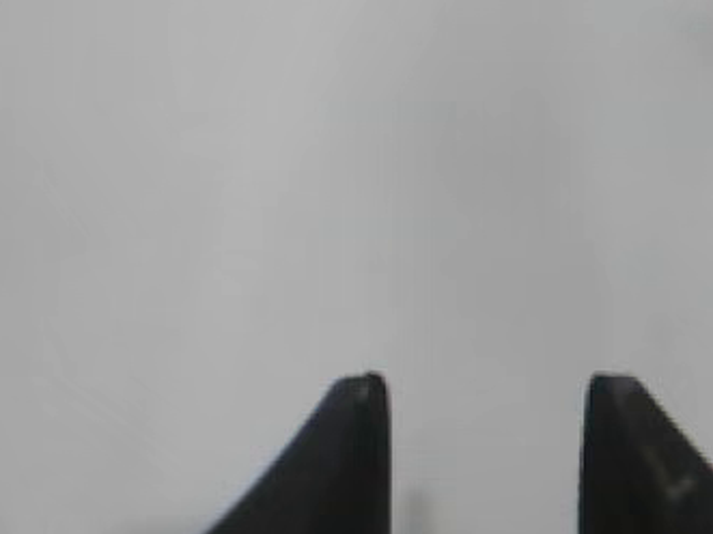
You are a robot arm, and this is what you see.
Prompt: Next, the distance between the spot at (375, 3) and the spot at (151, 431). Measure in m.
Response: 0.203 meters

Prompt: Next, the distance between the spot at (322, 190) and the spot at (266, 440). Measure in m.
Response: 0.096 meters

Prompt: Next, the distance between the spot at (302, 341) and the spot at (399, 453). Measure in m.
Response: 0.051 meters

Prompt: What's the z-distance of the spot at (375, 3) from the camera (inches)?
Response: 17.2 inches

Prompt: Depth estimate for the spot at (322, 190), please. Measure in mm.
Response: 377 millimeters

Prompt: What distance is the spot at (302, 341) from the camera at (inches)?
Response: 13.4 inches

